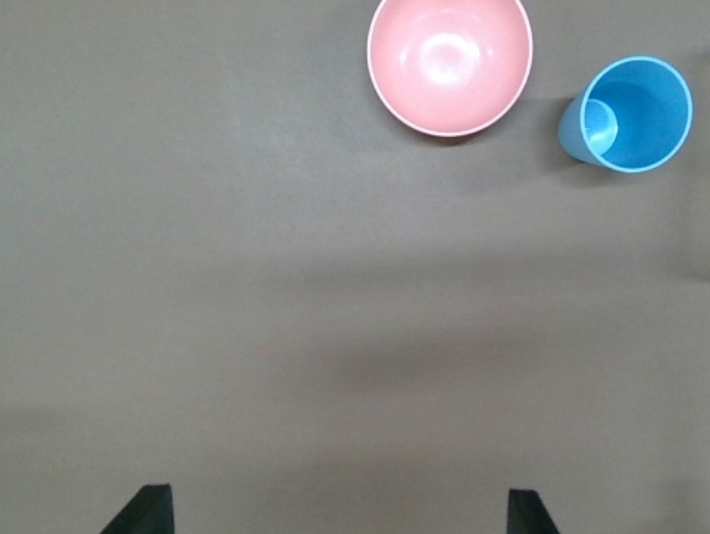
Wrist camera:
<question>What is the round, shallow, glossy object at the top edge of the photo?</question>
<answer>A pink bowl</answer>
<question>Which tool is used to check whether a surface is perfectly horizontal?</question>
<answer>A spirit level</answer>
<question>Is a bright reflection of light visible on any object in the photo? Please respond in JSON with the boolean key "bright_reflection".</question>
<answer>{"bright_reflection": true}</answer>
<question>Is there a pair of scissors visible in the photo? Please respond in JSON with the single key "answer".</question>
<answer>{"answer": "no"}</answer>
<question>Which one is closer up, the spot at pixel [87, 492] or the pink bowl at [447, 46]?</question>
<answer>pink bowl at [447, 46]</answer>
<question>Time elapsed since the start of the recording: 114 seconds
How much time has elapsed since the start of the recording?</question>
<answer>The elapsed time since the start of the recording is 114 seconds.</answer>
